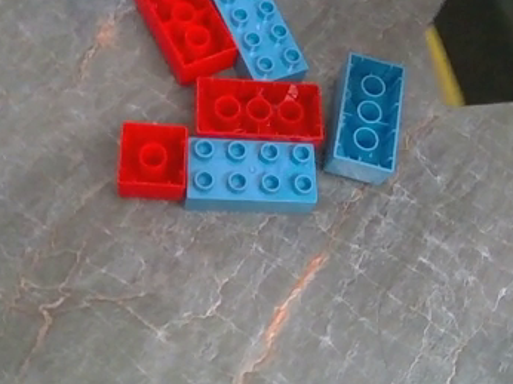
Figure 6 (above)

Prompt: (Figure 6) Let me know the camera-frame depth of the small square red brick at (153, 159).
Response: Close to 0.277 m.

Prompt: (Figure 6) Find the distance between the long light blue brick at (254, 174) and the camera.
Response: The depth is 0.284 m.

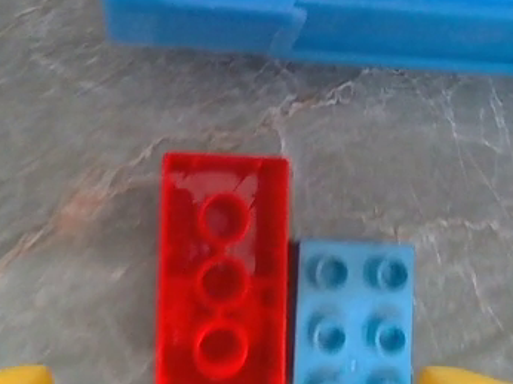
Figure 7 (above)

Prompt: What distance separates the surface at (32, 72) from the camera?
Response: Close to 0.159 m.

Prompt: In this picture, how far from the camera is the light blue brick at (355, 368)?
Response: Looks like 0.153 m.

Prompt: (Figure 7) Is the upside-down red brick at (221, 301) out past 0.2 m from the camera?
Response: no

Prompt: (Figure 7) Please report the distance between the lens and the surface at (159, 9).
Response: It's roughly 0.116 m from the lens.

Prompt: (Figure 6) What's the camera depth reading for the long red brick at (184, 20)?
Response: Its depth is about 0.314 m.

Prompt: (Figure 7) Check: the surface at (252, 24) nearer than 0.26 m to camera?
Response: yes

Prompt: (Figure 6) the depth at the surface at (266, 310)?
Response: 0.282 m from the camera.

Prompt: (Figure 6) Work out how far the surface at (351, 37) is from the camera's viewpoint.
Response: Roughly 0.346 m from the viewpoint.

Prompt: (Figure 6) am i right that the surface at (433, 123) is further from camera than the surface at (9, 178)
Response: yes

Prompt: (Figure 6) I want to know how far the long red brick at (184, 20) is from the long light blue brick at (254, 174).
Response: About 0.098 m, straight-line.

